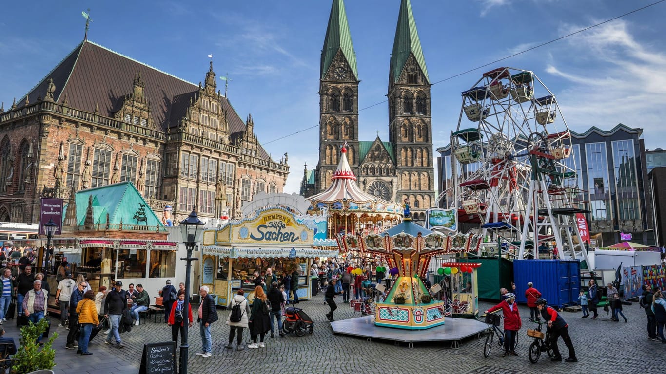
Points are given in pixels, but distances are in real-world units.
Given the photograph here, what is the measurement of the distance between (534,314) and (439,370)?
25.1 feet

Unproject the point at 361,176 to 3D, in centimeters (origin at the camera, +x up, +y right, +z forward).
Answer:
(172, 467, 7012)

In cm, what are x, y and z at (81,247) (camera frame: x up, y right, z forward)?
(-215, -896, 1528)

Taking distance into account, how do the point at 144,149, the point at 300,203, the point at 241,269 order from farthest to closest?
the point at 144,149, the point at 300,203, the point at 241,269

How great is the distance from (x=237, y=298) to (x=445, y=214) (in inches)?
802

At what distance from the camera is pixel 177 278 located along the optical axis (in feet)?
56.9

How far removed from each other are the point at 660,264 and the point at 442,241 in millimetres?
21765

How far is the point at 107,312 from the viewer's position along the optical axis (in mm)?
10812

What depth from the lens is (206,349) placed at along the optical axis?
32.4 feet

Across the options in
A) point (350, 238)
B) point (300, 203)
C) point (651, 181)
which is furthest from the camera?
point (651, 181)

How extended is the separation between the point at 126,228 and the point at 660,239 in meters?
63.2

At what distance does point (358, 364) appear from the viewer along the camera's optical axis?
9367mm

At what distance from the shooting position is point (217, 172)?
4394 centimetres

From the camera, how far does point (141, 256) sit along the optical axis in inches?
679

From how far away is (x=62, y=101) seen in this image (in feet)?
111

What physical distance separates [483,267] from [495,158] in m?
10.3

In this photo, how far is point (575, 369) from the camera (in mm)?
9055

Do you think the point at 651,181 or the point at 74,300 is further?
the point at 651,181

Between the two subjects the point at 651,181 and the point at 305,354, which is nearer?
the point at 305,354

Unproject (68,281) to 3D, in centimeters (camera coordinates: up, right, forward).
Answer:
(-275, -769, 1248)

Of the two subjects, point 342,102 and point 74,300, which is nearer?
point 74,300

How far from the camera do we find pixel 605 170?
58.4 m

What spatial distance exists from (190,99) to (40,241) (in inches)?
1098
